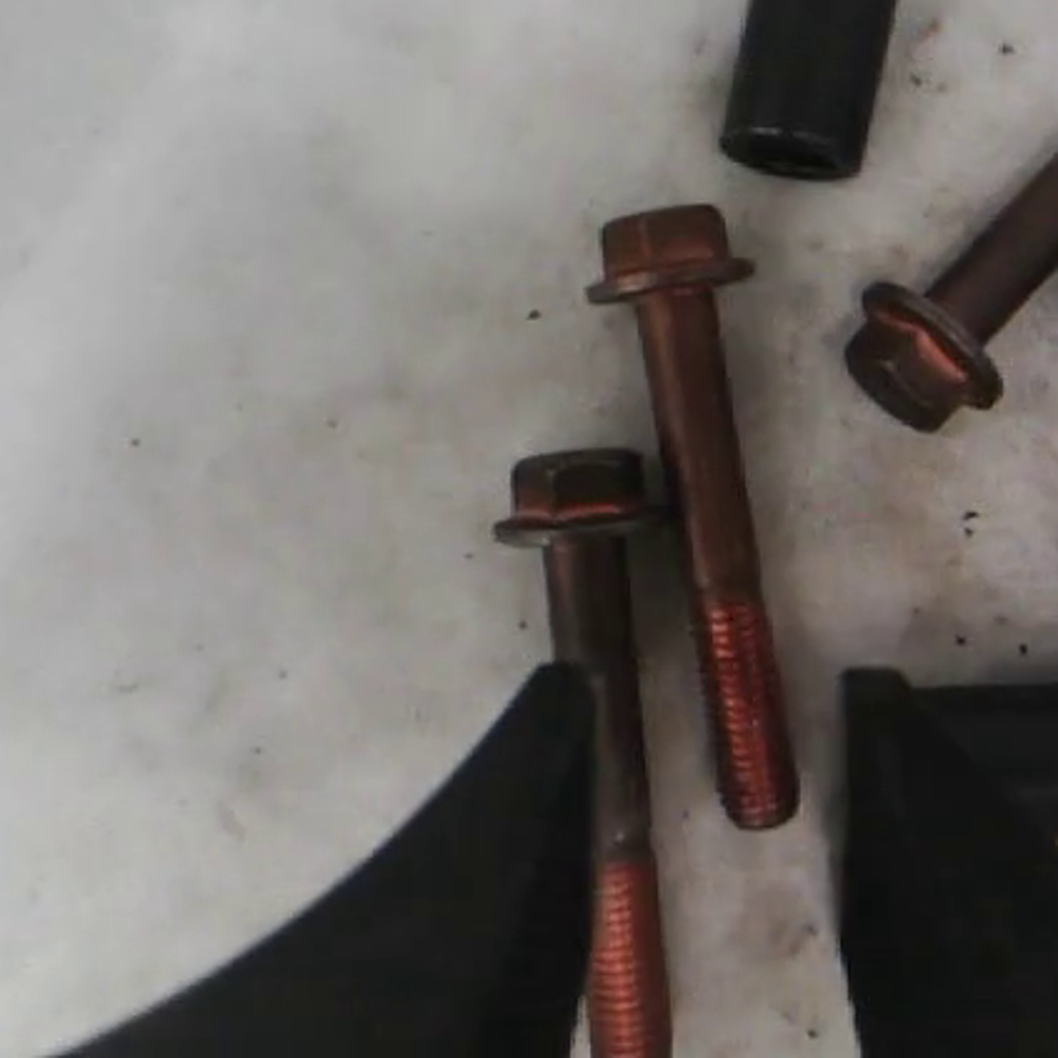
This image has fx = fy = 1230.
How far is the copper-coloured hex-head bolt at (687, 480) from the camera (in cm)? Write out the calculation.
True span: about 6.0 cm
Endpoints: (664, 210), (708, 713)
Apparent span = sqrt((708 - 664)^2 + (713 - 210)^2) = 505 px
Depth = focal length * true span / apparent span = 1230 * 6.0 / 505 = 14.6 cm
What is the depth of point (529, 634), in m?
0.151
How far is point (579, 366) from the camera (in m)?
0.153
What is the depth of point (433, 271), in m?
0.153
